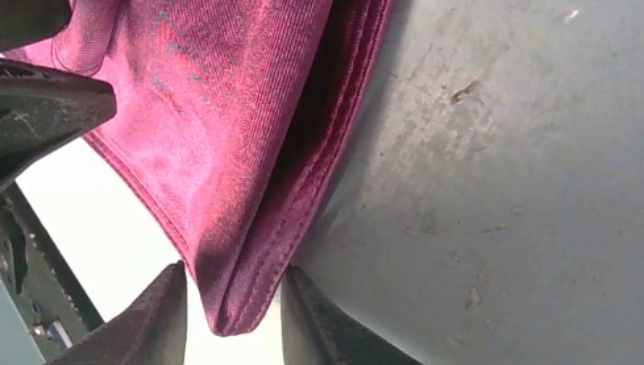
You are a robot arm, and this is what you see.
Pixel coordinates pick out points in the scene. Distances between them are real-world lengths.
The distance of the point at column 369, row 307 from the point at column 77, row 54 is about 127 mm.
The distance of the point at column 352, row 253 from the point at column 129, row 294 is about 147 mm.
The distance of the point at column 638, row 337 from the point at column 86, row 233 is about 233 mm.
Relative to the camera, the point at column 77, row 54 sits at a depth of 182 mm.
